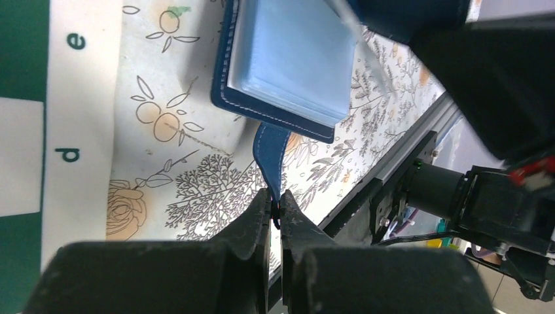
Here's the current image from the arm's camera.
In terms of distance from the camera, does the point at <123, 71> exceed the pale blue inner pocket seen at <288, 59>?
A. No B. Yes
A.
Determine whether the point at <54, 33> is positioned at a distance of less than 50mm from the camera.
A. No B. Yes
A.
Could you tell me how far apart the point at <330, 182> and the pale blue inner pocket seen at <288, 59> really are?
A. 502mm B. 326mm C. 212mm D. 138mm
D.
How far from the point at <293, 130> is the point at <519, 252>?
A. 192mm B. 308mm C. 793mm D. 494mm
B.
Depth check: which is nearer the camera, the point at <330, 182> or the point at <519, 252>?
A. the point at <519, 252> B. the point at <330, 182>
B.
please estimate depth for the point at <491, 196>
A. 298mm B. 571mm
A.
